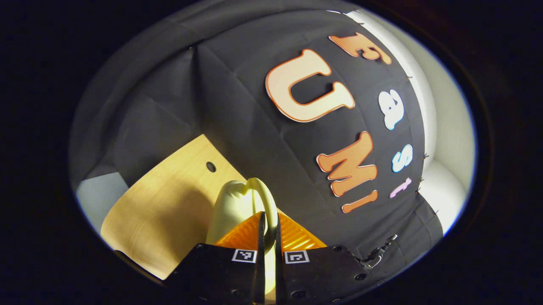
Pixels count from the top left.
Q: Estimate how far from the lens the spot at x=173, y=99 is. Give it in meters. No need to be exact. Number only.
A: 0.46
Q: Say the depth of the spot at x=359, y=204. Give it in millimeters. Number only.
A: 760
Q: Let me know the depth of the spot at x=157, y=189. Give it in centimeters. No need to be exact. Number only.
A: 29
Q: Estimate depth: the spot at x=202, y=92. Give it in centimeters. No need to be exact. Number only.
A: 49
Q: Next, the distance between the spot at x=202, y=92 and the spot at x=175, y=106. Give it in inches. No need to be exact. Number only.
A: 6
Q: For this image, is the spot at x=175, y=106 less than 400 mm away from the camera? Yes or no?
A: No.
